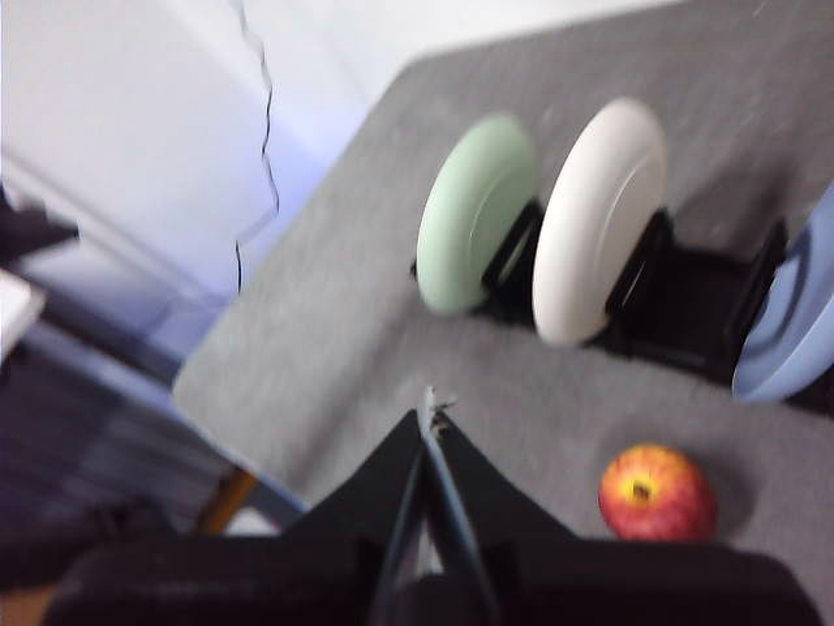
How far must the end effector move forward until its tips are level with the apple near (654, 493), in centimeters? 19.7 centimeters.
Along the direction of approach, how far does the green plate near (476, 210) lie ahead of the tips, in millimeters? 394 millimeters.
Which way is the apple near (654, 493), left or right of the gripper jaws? Right.
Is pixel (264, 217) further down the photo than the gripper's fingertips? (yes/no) No.
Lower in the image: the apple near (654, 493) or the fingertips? The apple near (654, 493).
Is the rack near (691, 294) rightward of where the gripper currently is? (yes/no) Yes.
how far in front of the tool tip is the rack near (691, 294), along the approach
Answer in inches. 14.4 inches.
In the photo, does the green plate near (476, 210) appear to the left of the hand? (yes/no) No.
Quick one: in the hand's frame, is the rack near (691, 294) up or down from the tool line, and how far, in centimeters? 9.9 centimeters down.
